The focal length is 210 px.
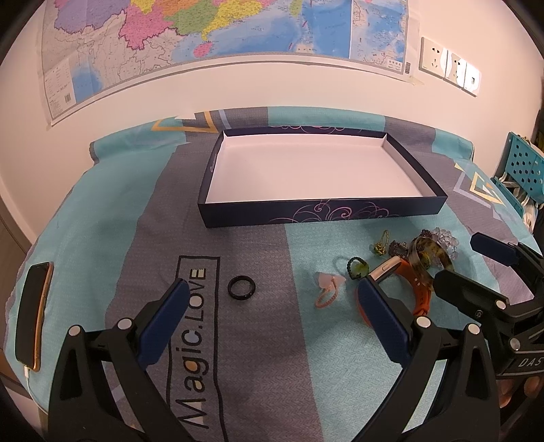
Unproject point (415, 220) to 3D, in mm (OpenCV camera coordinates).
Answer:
(172, 0, 210)

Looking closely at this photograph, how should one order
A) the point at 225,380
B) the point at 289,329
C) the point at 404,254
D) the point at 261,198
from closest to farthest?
the point at 225,380 → the point at 289,329 → the point at 404,254 → the point at 261,198

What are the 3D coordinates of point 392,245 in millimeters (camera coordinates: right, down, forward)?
(117, 25, 179)

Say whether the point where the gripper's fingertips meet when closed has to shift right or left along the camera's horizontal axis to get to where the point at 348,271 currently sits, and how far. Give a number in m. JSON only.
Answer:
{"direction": "right", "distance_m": 0.061}

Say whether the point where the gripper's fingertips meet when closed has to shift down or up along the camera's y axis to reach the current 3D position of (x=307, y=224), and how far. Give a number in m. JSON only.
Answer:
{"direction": "up", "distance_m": 0.030}

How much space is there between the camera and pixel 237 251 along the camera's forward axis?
18.5 cm

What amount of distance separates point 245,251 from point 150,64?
1.323 feet

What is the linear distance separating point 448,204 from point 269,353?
1.012 ft

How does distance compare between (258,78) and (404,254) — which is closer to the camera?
(404,254)

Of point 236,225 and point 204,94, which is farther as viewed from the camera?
point 204,94

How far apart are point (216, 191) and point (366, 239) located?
0.174 meters

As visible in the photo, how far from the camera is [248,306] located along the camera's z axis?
0.149 metres

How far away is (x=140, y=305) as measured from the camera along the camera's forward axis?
14.0cm

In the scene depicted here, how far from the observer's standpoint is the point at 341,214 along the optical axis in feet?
0.666

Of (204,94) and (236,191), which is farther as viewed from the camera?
(204,94)

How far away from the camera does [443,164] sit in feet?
1.034

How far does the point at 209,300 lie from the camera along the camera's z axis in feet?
0.496

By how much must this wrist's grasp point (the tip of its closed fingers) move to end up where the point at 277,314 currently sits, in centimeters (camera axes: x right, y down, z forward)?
(0.3, 3.6, 1.4)

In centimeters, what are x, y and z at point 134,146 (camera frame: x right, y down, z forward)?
(-29.8, -15.8, 35.8)

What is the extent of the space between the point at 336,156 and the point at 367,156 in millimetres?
60

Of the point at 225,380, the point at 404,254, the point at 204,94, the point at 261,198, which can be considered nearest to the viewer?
the point at 225,380

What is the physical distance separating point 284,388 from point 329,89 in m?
0.449

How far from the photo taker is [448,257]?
15.1cm

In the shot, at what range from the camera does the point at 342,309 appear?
14.5 centimetres

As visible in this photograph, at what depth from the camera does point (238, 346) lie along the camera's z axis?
126 millimetres

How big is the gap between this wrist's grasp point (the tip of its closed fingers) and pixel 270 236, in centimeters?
7.0

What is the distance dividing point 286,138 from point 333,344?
29.7cm
